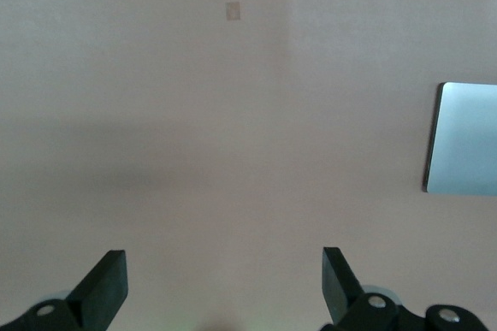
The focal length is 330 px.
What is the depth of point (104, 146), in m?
0.593
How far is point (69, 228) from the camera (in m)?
0.620
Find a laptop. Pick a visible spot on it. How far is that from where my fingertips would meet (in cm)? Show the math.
Where the fingertips would meet: pixel (226, 254), depth ≈ 16.4 cm
Laptop: pixel (473, 150), depth ≈ 61.3 cm
Ahead = object depth - fingertip depth = 61.3 - 16.4 = 44.9 cm
Right of the fingertips ≈ 43.2 cm
Down from the fingertips ≈ -2.2 cm
Distance = √(ahead² + right² + down²) = √(44.9² + 43.2² + (-2.2)²) = 62.3 cm
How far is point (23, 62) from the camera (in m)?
0.561
